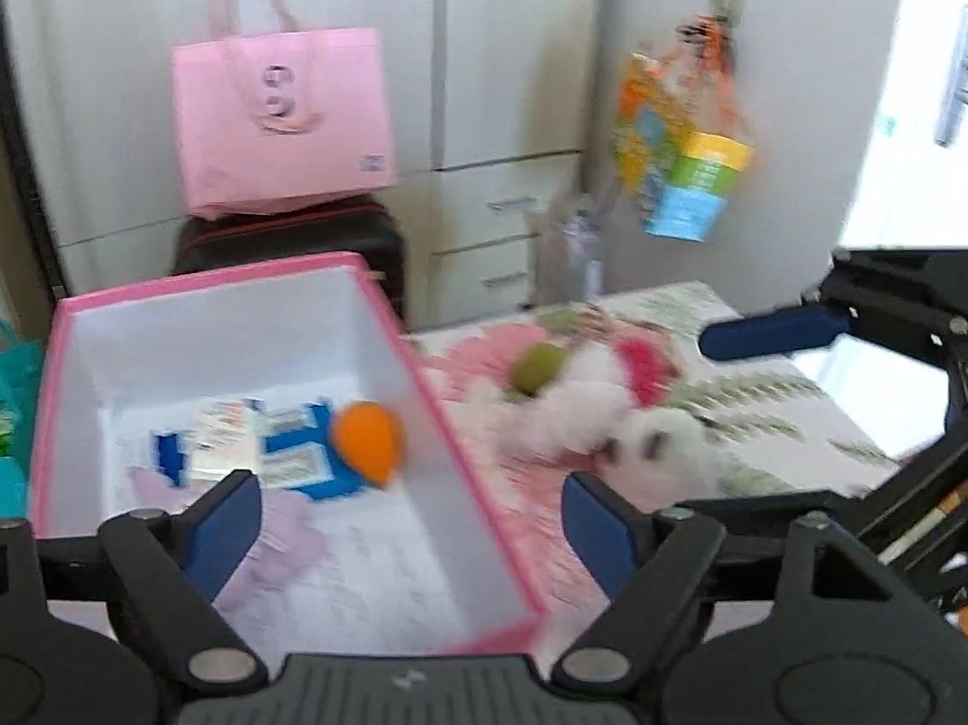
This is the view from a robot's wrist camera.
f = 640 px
Which one is farther, camera-wise: the colourful bag at (x=679, y=157) or the open pink box at (x=429, y=503)? Reply in plain English. Answer: Between the open pink box at (x=429, y=503) and the colourful bag at (x=679, y=157), the one that lies farther from the camera is the colourful bag.
Tell me how far into the scene the green ball at (x=538, y=363) sits, measured from the camera. Reply in plain English. Answer: The green ball at (x=538, y=363) lies at roughly 46.7cm from the camera.
The green ball at (x=538, y=363) and the pink tote bag at (x=283, y=113): distance? Reply in plain English. Answer: The straight-line distance between the green ball at (x=538, y=363) and the pink tote bag at (x=283, y=113) is 62.3cm.
From where this photo was taken, how far away is the purple plush toy at (x=283, y=539)? Reply in plain English. Answer: The depth of the purple plush toy at (x=283, y=539) is 34.5cm.
How far would I have to move to get from the white tissue pack at (x=226, y=443) to the open pink box at (x=429, y=503) in a straight line? Reply in plain English. Answer: distance from the white tissue pack at (x=226, y=443) to the open pink box at (x=429, y=503) is roughly 12.7cm
need width of the orange ball at (x=366, y=438)
Reply in plain English. Answer: The orange ball at (x=366, y=438) has a width of 5.3cm.
Quick check: how far is the purple plush toy at (x=283, y=539) from the colourful bag at (x=679, y=157)? Reply in plain English. Answer: As the crow flies, the purple plush toy at (x=283, y=539) to the colourful bag at (x=679, y=157) is 80.0cm.
